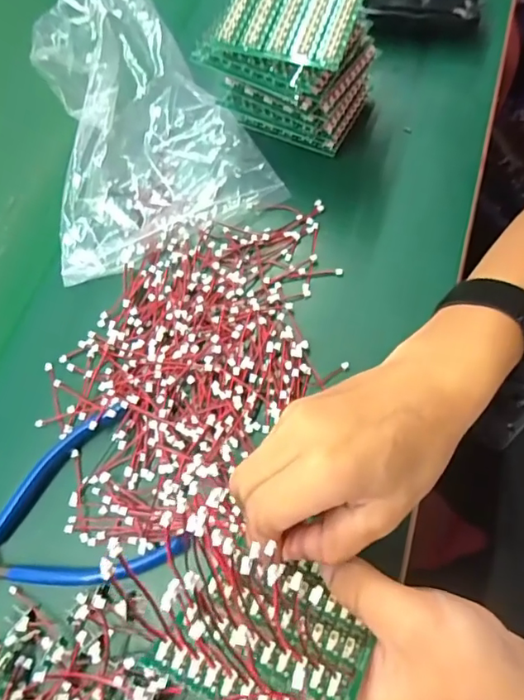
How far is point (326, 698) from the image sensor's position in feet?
0.676

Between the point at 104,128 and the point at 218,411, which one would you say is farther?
the point at 104,128

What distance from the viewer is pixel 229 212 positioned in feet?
1.349

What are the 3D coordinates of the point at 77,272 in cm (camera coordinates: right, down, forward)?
(-12.9, -5.8, 40.1)

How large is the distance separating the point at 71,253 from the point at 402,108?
29.4 cm

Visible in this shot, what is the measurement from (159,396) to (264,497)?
5.79 inches

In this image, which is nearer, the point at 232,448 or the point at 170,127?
the point at 232,448

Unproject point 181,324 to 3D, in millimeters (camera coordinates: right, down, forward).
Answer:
(-51, -19, 368)

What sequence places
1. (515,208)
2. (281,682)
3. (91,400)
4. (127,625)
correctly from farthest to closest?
(515,208) > (91,400) > (127,625) > (281,682)

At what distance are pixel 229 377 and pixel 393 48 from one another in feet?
1.112

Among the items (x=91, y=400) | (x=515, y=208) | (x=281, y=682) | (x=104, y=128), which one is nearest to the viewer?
(x=281, y=682)

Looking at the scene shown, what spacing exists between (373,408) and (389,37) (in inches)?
15.20

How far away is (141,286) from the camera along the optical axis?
39.2 cm

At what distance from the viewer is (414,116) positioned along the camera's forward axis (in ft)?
1.391

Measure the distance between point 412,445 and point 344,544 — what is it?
0.057m

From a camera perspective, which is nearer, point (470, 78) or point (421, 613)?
point (421, 613)

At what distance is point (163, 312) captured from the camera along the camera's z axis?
38.2 centimetres

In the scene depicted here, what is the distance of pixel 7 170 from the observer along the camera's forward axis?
3.176ft

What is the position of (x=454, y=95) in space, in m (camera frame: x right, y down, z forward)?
(0.171, -0.224, 0.428)

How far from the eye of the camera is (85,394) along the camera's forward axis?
36.9cm

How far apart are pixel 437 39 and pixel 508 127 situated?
0.437m

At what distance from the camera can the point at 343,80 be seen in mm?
375

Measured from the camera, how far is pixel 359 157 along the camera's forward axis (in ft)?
1.362
